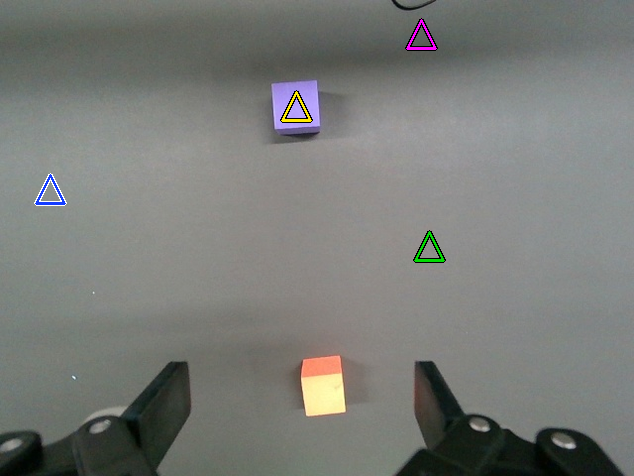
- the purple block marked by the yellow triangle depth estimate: 20.1 inches
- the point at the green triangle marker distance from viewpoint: 23.4 inches
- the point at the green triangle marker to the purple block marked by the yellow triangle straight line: 11.3 inches
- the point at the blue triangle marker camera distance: 23.1 inches
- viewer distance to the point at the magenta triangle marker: 21.7 inches
